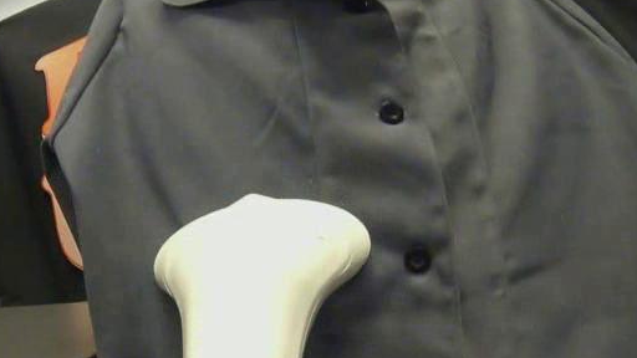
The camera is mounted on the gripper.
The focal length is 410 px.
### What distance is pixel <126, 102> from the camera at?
about 259mm

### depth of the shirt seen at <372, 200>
about 235mm

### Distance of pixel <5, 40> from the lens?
about 964mm

